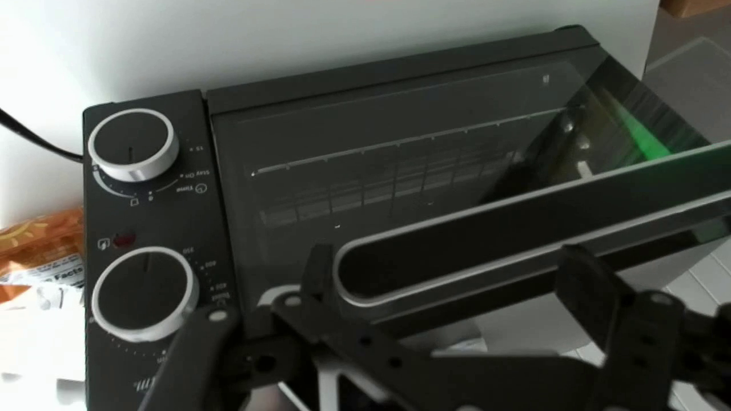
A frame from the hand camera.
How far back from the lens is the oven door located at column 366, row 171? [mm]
261 mm.

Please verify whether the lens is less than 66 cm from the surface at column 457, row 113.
Yes.

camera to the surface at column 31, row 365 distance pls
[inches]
11.9 in.

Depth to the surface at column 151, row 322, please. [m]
0.178 m.

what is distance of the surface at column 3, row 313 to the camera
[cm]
29.3 cm.

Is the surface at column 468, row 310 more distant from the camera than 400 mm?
No.

